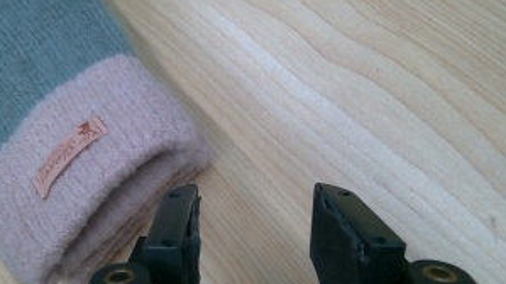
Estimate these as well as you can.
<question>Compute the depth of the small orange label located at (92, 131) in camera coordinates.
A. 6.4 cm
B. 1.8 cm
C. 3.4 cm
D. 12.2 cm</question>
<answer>D.</answer>
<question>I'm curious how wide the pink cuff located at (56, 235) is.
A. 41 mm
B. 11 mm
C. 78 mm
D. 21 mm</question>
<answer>C.</answer>
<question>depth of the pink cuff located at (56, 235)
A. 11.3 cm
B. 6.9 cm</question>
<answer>A.</answer>
